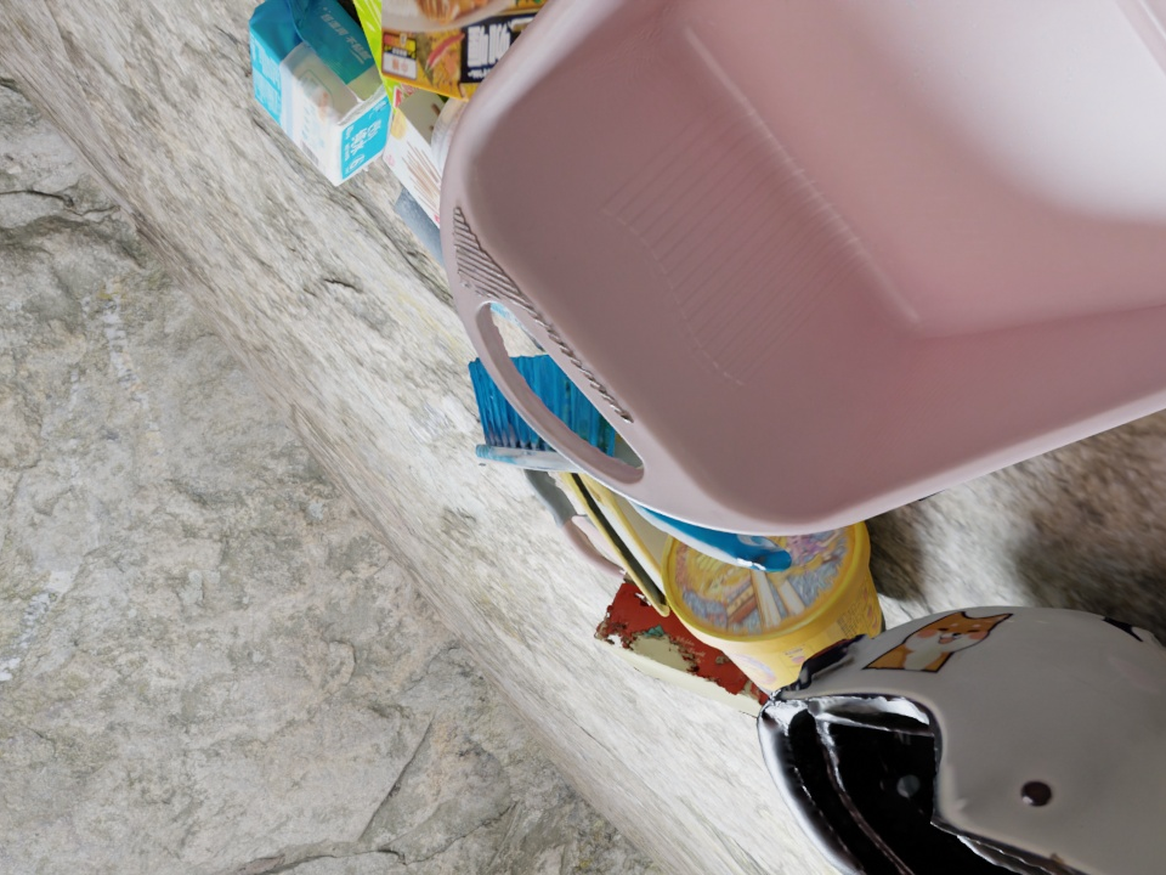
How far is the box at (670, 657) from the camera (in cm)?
86.9
